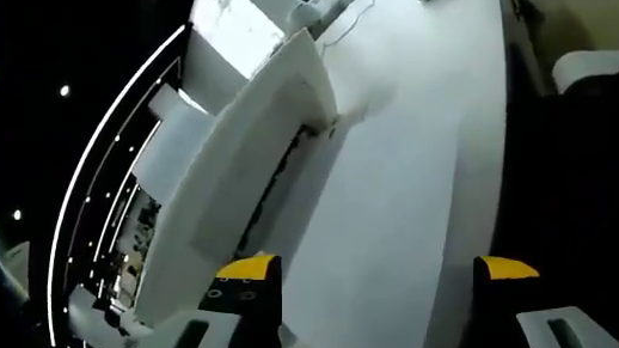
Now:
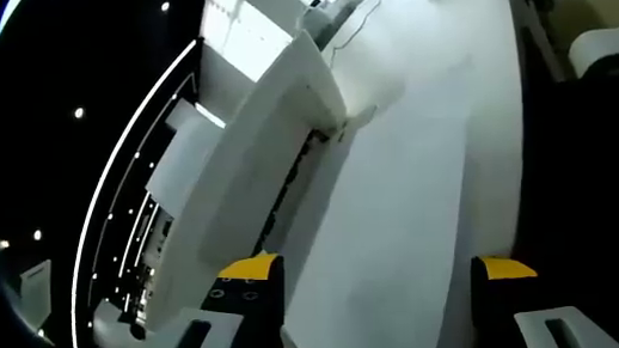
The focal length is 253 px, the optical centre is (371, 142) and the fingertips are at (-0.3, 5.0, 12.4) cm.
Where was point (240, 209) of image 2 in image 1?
[231, 199]
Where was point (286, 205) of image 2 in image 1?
[274, 195]
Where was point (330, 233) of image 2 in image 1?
[324, 222]
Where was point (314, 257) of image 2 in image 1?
[308, 245]
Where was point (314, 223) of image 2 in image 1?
[305, 214]
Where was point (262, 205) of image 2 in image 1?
[251, 195]
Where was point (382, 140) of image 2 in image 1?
[375, 140]
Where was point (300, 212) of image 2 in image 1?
[289, 203]
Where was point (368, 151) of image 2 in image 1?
[361, 150]
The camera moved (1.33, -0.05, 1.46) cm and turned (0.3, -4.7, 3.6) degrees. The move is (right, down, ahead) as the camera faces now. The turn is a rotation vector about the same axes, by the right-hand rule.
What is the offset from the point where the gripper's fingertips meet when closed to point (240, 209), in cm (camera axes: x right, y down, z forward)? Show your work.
In image 1: (231, 199)
Lens distortion: too large to triangulate
Depth by eye ≈ 27.1 cm
Right of the camera ≈ -16.1 cm
Down from the camera ≈ 8.2 cm
From the fingertips = (right, down, depth) − fingertips = (-16.1, 8.2, 27.1) − (-0.3, 5.0, 12.4) = (-15.8, 3.2, 14.7) cm
Between the fingers? no
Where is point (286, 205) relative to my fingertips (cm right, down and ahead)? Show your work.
In image 1: (274, 195)
Lens distortion: too large to triangulate
Depth by eye ≈ 32.9 cm
Right of the camera ≈ -11.9 cm
Down from the camera ≈ 8.7 cm
From the fingertips = (right, down, depth) − fingertips = (-11.9, 8.7, 32.9) − (-0.3, 5.0, 12.4) = (-11.6, 3.7, 20.5) cm
Between the fingers? no
